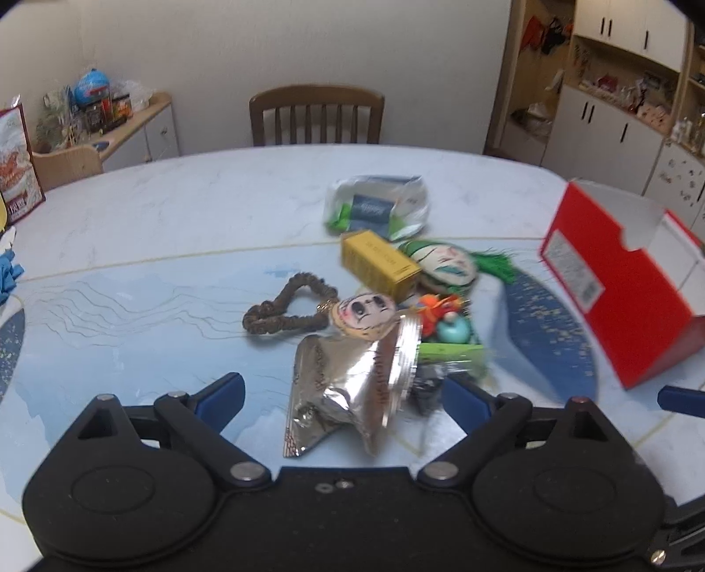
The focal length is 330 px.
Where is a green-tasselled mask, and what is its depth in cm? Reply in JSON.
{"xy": [450, 264], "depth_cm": 26.9}
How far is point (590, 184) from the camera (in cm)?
29.1
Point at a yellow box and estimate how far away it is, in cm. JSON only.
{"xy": [379, 262], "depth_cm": 27.7}
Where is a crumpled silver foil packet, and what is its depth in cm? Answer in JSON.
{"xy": [348, 387], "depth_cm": 13.1}
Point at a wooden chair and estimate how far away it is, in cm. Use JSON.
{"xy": [317, 96], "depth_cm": 93.2}
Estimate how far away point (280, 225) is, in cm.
36.5
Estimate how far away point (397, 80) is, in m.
1.026
